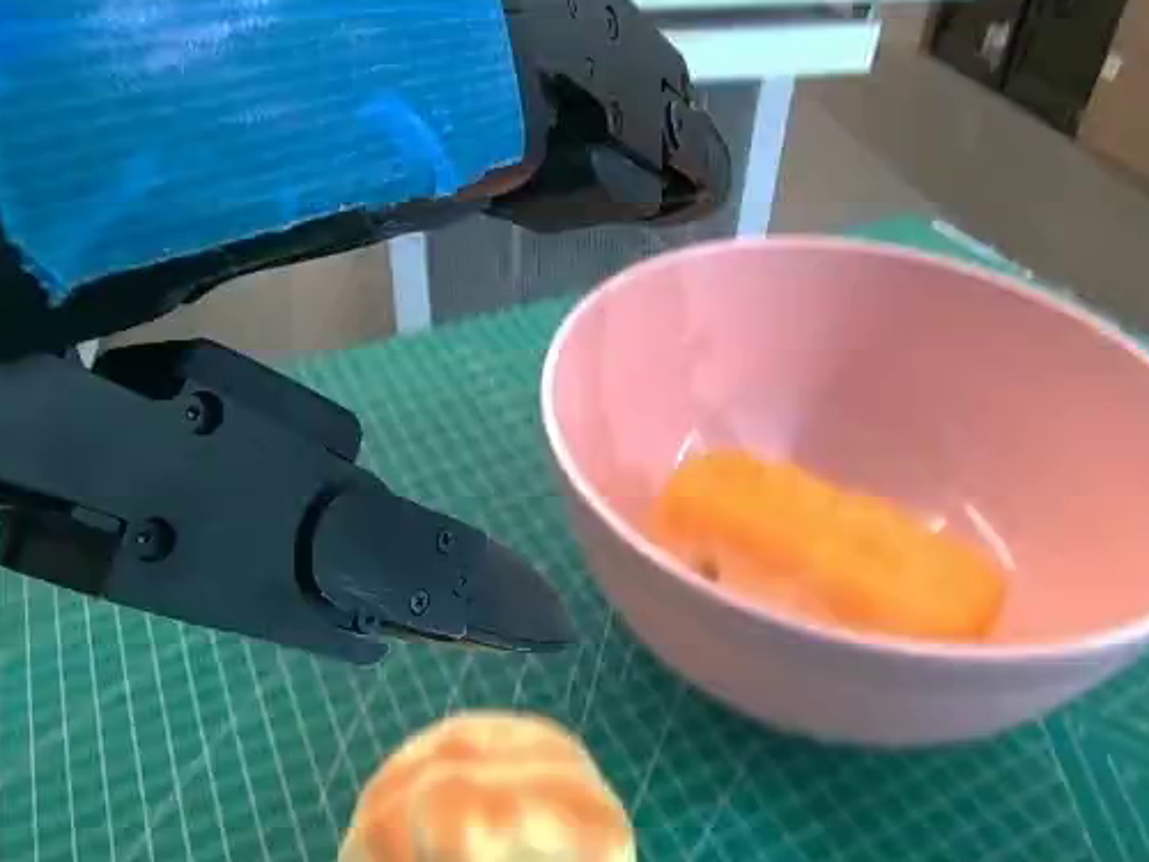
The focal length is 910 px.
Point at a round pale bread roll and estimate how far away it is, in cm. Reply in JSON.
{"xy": [490, 847], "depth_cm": 20.0}
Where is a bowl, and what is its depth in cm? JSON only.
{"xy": [934, 382], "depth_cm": 33.3}
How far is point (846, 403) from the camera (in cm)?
35.0
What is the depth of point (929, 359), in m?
0.333
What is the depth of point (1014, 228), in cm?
208.6
